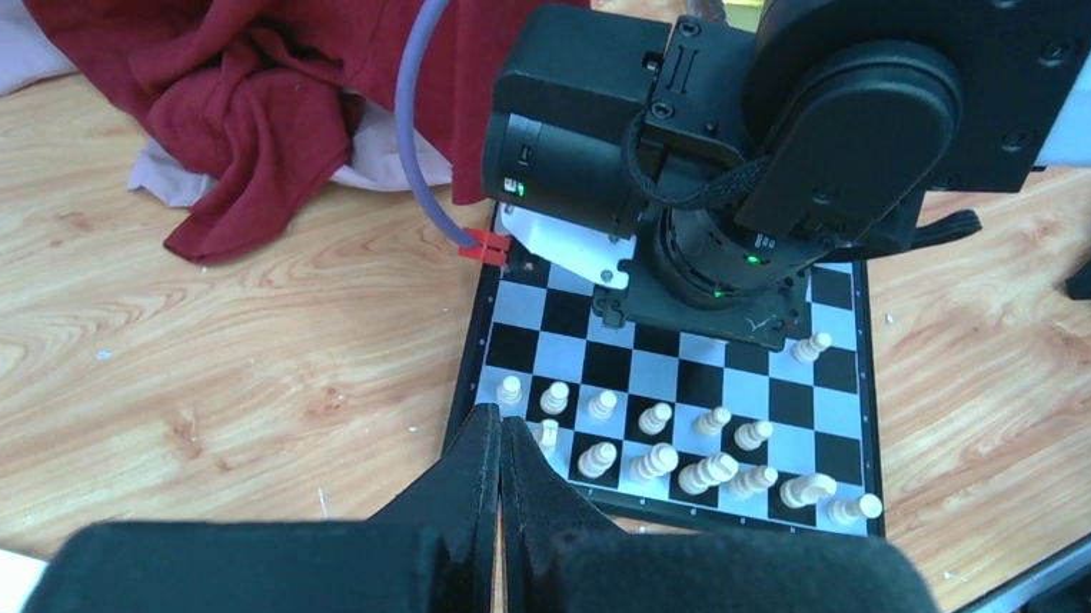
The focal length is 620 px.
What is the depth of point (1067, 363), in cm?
46.1
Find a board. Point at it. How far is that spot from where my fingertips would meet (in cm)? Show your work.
Where the fingertips would meet: at (499, 426), depth ≈ 14.9 cm
Board: at (539, 339), depth ≈ 41.0 cm
Forward = object depth - fingertip depth = 41.0 - 14.9 = 26.1 cm
Right of the fingertips ≈ 2.5 cm
Down from the fingertips ≈ -2.5 cm
Straight-line distance = √(forward² + right² + down²) = √(26.1² + 2.5² + (-2.5)²) = 26.3 cm
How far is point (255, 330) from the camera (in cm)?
40.8
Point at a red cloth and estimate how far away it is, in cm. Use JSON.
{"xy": [228, 72], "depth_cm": 36.0}
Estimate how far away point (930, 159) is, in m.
0.14
